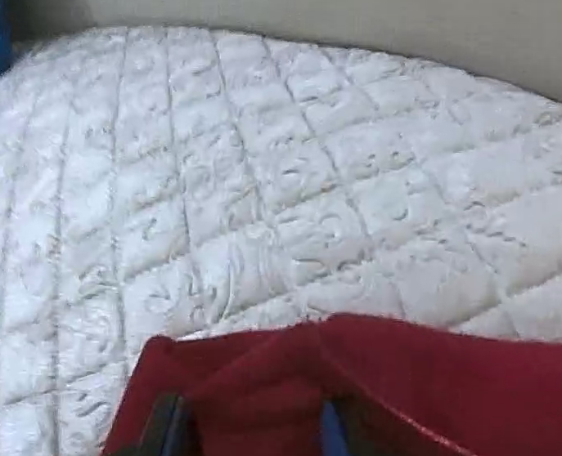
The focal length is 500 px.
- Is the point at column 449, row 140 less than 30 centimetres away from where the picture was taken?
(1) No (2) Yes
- 2
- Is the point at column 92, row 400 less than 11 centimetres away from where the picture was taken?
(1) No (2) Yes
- 1
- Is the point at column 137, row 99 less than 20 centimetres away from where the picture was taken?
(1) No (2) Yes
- 1
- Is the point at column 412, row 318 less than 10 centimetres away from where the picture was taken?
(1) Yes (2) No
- 2
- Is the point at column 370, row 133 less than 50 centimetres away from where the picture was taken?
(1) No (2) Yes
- 2
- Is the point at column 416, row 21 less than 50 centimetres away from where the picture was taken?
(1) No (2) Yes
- 2
